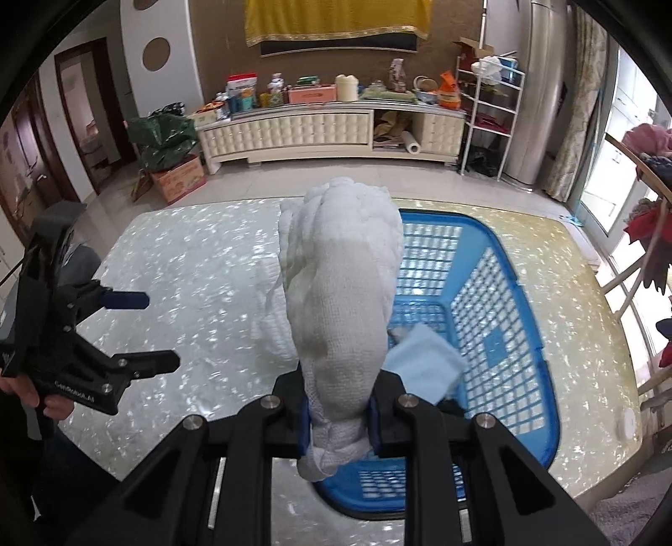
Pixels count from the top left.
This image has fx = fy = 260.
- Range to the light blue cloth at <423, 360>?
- Relative to the camera, the light blue cloth at <423, 360> sits at a depth of 21.5 cm.
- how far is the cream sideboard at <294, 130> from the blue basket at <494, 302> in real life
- In the real scene, the blue basket at <494, 302> and the cream sideboard at <294, 130> are separated by 152.7 cm, point to point.
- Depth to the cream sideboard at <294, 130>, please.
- Relative to the camera, the cream sideboard at <294, 130> sits at a depth of 132.9 cm.
